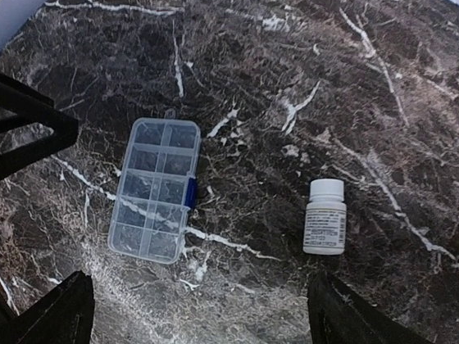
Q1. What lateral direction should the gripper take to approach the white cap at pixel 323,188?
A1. right

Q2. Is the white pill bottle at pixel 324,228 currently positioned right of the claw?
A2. yes

